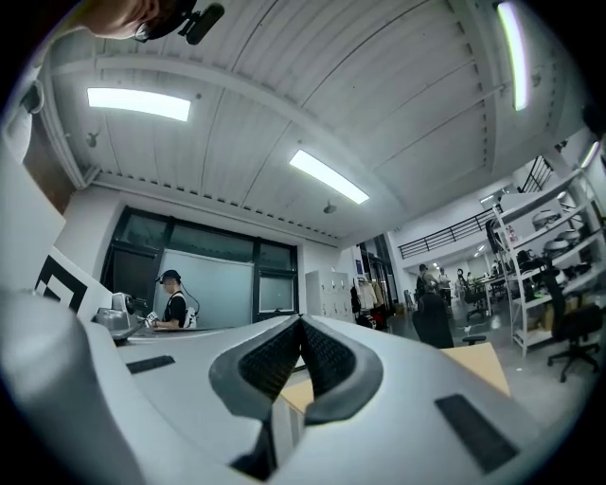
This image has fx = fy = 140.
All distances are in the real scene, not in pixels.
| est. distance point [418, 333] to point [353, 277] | 2.83 m |
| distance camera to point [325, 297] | 2.42 m |
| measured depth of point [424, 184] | 1.85 m |
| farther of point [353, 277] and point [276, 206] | point [353, 277] |
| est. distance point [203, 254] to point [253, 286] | 1.07 m |
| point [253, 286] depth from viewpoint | 2.45 m |
